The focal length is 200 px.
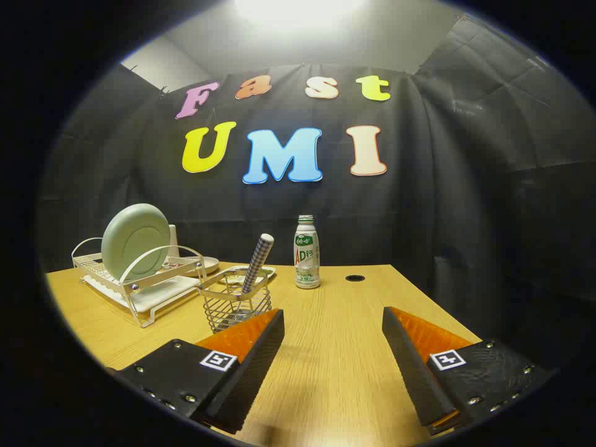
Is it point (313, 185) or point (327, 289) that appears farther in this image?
point (313, 185)

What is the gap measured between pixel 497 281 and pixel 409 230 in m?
0.467

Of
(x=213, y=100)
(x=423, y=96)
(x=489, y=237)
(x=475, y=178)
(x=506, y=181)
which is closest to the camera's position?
(x=506, y=181)

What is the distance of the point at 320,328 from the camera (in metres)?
0.271

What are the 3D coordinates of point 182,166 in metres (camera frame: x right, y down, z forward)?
(-0.644, -0.355, 0.942)

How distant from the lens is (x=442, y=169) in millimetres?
665

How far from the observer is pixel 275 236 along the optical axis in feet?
2.836

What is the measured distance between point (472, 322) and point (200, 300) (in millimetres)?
839

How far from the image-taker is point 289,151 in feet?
2.878

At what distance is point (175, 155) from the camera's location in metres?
0.956

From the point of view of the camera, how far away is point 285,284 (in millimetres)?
512

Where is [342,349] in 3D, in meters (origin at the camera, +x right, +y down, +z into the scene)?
(0.047, 0.181, 0.205)

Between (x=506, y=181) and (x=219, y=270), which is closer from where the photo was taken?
(x=506, y=181)

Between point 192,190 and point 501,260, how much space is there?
1.303 meters

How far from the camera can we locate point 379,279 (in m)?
0.505

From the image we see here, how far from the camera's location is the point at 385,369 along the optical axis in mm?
145

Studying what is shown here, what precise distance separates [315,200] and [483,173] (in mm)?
675

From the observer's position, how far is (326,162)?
85.6 cm

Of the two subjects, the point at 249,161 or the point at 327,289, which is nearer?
the point at 327,289

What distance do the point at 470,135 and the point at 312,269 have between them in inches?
31.10

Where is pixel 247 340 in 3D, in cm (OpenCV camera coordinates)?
(-3.3, 7.5, 9.6)

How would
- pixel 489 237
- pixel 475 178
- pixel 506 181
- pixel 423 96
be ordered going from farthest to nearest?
pixel 423 96 → pixel 475 178 → pixel 489 237 → pixel 506 181

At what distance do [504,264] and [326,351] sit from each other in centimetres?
58.5
